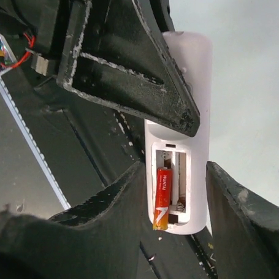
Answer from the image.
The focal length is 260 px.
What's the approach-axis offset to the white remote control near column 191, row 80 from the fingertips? Looks like 1.7 inches.
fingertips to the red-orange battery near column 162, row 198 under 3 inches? Yes.
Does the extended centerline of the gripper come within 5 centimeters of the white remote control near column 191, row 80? Yes.
